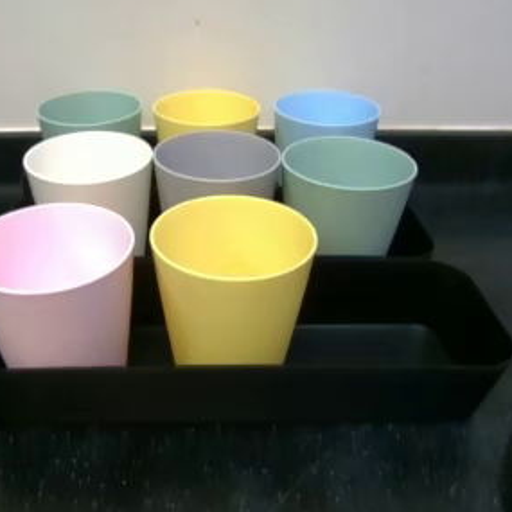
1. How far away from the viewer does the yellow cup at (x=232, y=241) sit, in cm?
It's about 29.8cm away.
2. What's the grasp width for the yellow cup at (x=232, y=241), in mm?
About 63mm, judging by the image.
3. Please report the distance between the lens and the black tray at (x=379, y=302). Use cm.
Around 33.2cm.
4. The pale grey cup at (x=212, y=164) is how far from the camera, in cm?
The depth is 36.6cm.
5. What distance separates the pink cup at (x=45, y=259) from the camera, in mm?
It's roughly 292mm from the lens.
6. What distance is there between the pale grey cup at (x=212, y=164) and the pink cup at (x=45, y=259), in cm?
Around 12.9cm.
